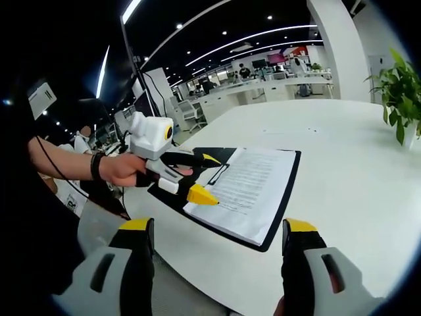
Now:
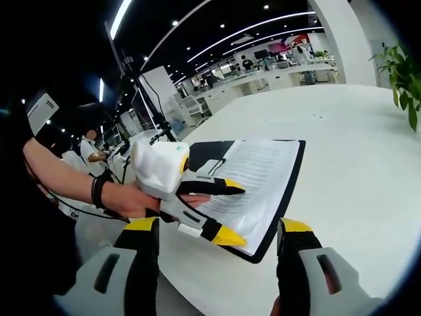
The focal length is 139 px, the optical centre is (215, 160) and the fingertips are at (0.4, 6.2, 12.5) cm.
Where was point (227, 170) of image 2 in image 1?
[232, 173]
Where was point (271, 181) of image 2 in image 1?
[271, 183]
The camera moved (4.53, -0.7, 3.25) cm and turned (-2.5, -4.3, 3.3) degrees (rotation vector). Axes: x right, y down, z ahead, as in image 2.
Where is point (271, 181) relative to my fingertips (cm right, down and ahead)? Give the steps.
Same point in image 1: (271, 183)
Lens distortion: too large to triangulate
Estimated depth ≈ 26.6 cm
Right of the camera ≈ 11.4 cm
Down from the camera ≈ 4.2 cm
From the fingertips = (right, down, depth) − fingertips = (11.4, 4.2, 26.6) − (0.4, 6.2, 12.5) = (11.0, -2.0, 14.1) cm
Between the fingers? no
